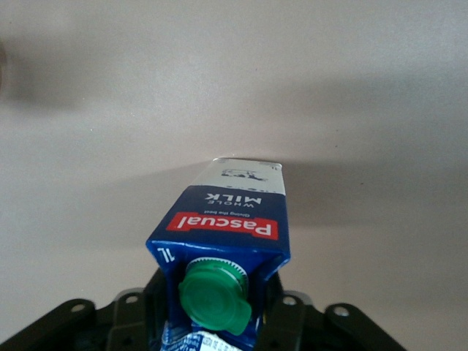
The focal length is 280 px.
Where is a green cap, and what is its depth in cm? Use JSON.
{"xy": [213, 289], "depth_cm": 12.2}
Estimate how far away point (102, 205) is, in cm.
34.4
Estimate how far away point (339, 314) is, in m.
0.105
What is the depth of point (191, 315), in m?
0.127
